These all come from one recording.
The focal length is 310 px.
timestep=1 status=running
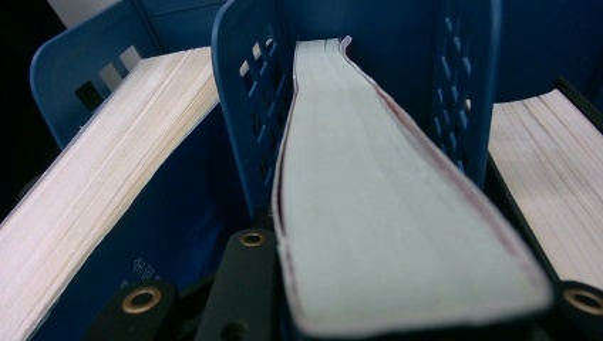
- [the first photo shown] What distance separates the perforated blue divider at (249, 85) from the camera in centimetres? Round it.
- 13 cm
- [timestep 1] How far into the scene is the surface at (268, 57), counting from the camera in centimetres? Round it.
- 15 cm
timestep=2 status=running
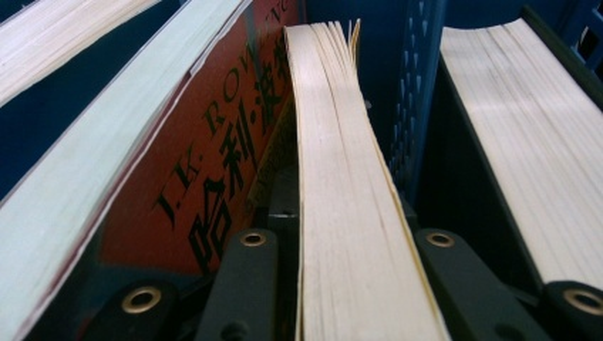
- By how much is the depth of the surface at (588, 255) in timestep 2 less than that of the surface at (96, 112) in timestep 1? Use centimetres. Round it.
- 7 cm
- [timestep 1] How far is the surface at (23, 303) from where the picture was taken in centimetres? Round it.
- 7 cm
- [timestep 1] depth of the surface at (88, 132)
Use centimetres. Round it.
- 13 cm
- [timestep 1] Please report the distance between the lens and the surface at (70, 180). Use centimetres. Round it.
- 10 cm
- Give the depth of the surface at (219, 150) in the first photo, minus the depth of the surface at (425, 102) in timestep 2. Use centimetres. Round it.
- 3 cm
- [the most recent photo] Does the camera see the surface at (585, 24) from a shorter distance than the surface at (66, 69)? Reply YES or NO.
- NO
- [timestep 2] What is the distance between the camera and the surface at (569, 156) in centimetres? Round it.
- 8 cm
